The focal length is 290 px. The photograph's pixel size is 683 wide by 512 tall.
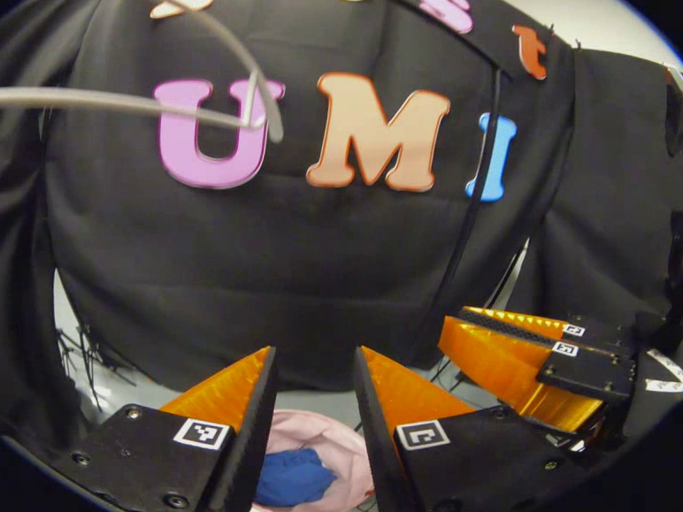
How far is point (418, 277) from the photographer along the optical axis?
0.803 m

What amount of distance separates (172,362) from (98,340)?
330 millimetres

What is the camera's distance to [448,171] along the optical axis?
698mm

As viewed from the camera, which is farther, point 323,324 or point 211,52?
point 323,324

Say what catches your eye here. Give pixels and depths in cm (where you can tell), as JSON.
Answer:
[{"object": "wire hanger", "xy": [106, 100]}, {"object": "blue clothes", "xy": [293, 475]}, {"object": "pink laundry hamper", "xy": [341, 445]}, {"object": "black pole", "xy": [484, 170], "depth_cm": 41.7}, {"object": "black curved rail", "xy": [399, 0]}]

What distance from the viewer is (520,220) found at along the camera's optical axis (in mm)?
743

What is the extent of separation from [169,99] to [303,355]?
2.986 feet

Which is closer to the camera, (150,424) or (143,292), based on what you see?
(150,424)

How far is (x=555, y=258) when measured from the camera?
2.340 feet

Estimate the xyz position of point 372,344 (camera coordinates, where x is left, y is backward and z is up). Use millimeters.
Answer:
(-104, -870, -324)

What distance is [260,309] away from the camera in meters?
0.746

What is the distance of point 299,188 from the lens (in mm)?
608

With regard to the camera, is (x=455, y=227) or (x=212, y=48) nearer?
(x=212, y=48)

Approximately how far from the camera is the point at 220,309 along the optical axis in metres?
0.717

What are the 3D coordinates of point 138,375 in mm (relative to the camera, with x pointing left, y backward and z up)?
(851, -886, -610)

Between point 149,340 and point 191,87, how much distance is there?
0.841 meters

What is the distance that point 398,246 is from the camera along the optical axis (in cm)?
75.5

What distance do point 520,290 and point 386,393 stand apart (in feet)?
2.859
